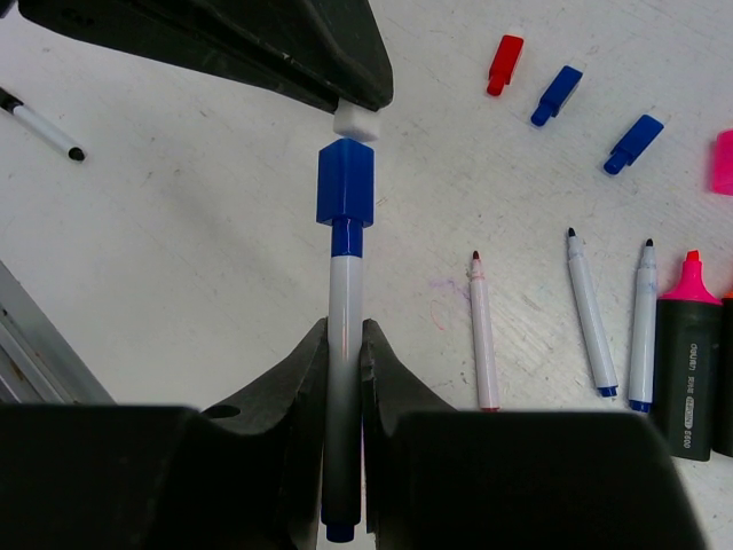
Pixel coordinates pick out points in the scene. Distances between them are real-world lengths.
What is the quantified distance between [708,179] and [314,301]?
22.4cm

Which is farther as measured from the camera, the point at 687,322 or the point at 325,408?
the point at 687,322

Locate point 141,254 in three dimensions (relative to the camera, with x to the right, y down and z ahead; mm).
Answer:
(-150, -18, 297)

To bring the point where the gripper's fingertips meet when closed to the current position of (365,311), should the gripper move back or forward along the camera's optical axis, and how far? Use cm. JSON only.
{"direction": "forward", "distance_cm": 10.9}

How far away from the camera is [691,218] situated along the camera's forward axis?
0.764ft

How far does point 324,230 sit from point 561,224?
0.136 m

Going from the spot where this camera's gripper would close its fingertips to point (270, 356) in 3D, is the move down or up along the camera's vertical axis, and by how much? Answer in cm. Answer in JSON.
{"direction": "down", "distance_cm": 2.8}

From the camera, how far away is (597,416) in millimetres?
35

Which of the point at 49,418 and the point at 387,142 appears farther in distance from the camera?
the point at 387,142

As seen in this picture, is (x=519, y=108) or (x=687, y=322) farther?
(x=519, y=108)

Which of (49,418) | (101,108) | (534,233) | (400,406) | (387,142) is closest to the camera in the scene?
(49,418)

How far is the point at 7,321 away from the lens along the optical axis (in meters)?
0.319

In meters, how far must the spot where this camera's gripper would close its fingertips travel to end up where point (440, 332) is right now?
0.110

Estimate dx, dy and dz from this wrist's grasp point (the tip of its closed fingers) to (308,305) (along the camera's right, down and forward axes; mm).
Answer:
(-28, -3, 117)

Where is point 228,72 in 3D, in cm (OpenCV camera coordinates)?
(-3.4, -5.2, 11.0)

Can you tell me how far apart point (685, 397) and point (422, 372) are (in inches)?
4.91

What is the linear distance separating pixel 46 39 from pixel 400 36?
0.284 m

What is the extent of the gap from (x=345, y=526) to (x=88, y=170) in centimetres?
32.1

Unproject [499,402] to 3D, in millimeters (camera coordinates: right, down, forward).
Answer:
(70, 64, 236)

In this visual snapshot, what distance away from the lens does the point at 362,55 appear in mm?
111

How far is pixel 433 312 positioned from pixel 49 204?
0.284 m

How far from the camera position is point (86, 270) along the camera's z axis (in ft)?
0.995

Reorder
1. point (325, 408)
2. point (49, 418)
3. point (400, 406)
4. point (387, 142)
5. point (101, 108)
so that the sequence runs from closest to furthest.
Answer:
point (49, 418)
point (400, 406)
point (325, 408)
point (387, 142)
point (101, 108)

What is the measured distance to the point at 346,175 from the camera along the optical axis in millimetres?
121

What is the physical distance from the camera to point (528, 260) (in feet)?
0.806

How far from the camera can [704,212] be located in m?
0.232

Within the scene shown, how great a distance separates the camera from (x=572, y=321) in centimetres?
23.5
